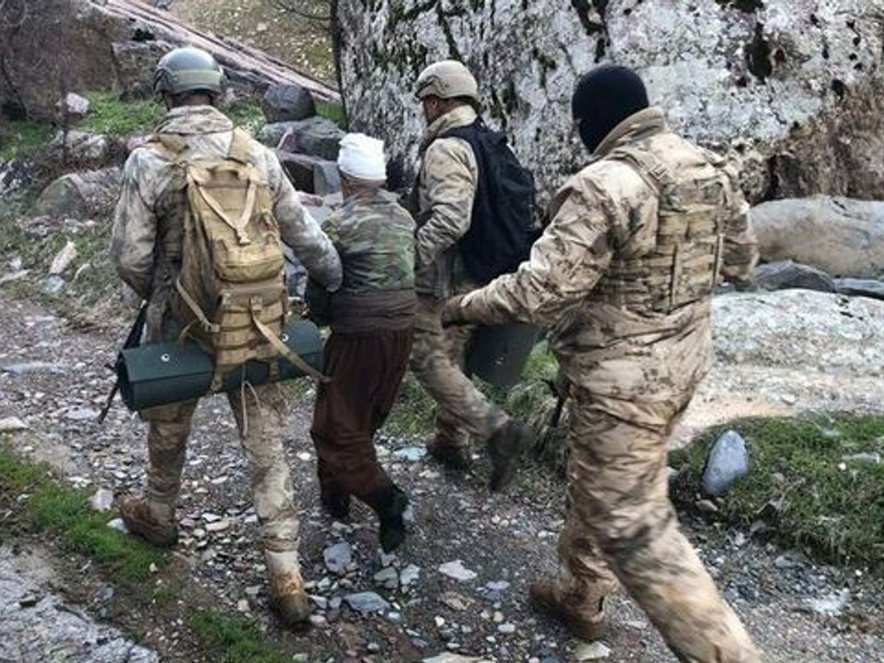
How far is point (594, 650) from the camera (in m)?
4.121
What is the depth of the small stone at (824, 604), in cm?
446.1
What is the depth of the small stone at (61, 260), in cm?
1005.5
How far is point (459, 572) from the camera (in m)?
4.715
